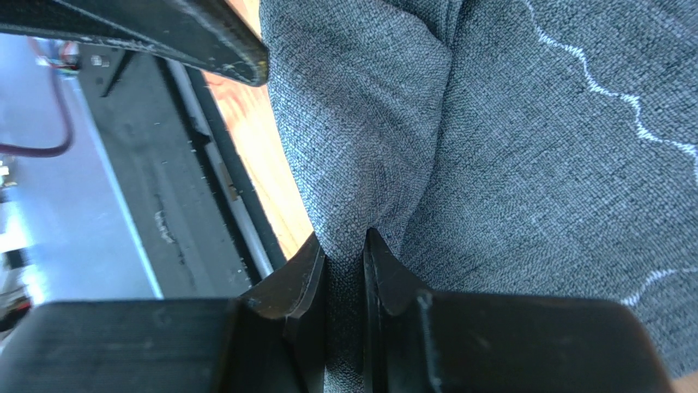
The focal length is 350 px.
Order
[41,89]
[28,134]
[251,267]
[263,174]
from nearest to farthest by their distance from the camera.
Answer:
[263,174] → [251,267] → [41,89] → [28,134]

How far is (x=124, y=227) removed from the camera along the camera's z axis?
31.8 centimetres

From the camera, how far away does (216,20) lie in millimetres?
70

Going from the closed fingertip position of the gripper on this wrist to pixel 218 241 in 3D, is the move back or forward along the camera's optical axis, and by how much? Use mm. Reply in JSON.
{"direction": "forward", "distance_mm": 90}

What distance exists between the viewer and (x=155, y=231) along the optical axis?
284 mm

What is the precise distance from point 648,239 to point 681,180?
19 mm

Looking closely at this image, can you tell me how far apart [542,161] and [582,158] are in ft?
0.037

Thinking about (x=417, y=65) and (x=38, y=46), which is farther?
(x=38, y=46)

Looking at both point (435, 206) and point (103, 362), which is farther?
point (435, 206)

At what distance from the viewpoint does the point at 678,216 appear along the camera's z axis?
103 millimetres

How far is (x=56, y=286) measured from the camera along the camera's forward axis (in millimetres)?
479

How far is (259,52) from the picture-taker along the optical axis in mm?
79

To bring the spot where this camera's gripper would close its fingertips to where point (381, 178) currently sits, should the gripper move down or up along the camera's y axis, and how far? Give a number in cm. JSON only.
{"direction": "up", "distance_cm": 2.3}

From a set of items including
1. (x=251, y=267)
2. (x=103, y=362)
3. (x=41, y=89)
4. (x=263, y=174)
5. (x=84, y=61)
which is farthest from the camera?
(x=41, y=89)

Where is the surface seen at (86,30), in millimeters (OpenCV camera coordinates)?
(-60, -38, 81)

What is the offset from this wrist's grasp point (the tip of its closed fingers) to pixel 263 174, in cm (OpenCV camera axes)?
(-4.6, -2.9, 5.5)

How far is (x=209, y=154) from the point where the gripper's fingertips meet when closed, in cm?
14.3

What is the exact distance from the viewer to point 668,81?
9.9cm

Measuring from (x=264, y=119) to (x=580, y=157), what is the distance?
151 millimetres

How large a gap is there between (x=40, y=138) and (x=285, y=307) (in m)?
0.513

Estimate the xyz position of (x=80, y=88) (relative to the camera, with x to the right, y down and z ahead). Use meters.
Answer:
(-0.242, -0.098, 0.319)

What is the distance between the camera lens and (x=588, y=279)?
0.389ft

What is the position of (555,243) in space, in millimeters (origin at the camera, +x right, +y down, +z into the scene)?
(74, 17, 123)

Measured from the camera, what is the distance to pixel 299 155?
11.7 cm

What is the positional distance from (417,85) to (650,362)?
0.360 ft

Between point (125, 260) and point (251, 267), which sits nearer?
point (251, 267)
